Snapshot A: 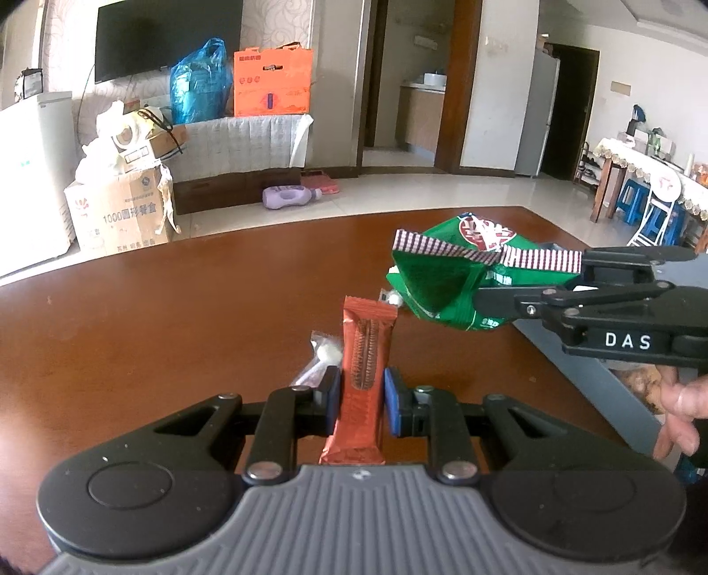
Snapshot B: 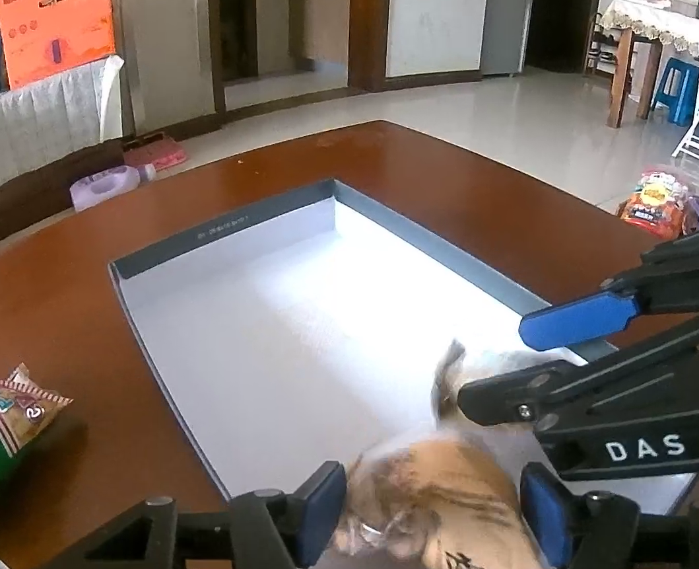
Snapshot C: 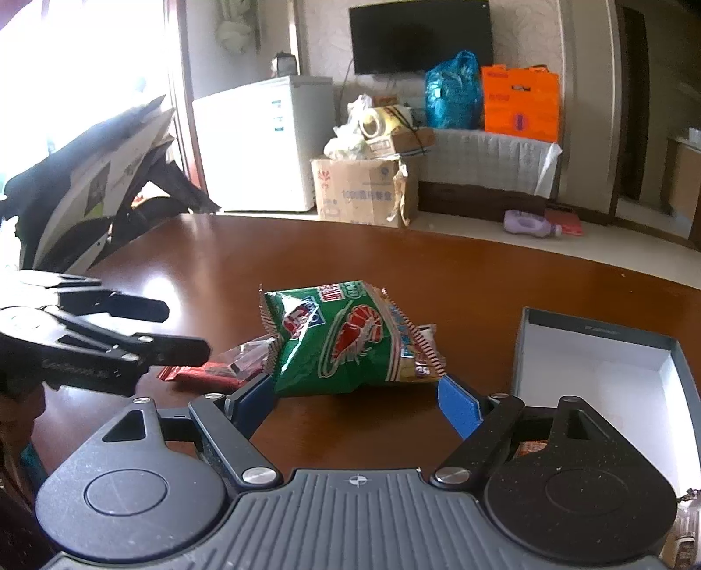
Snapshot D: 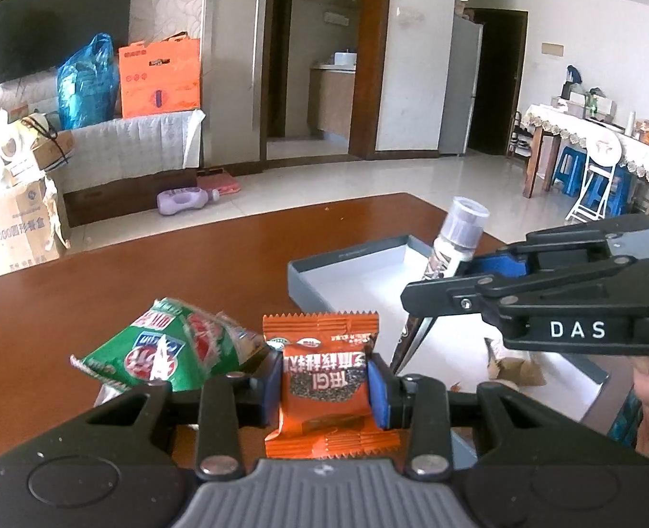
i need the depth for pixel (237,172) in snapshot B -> 50.0 cm
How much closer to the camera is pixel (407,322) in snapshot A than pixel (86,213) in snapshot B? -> 12.9 cm
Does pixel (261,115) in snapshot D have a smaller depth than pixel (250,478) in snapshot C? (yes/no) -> no
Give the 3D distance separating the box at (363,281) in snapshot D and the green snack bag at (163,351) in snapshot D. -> 25.9 cm
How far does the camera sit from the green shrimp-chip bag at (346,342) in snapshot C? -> 22.0 cm
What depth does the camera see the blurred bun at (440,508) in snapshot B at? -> 12.0 cm
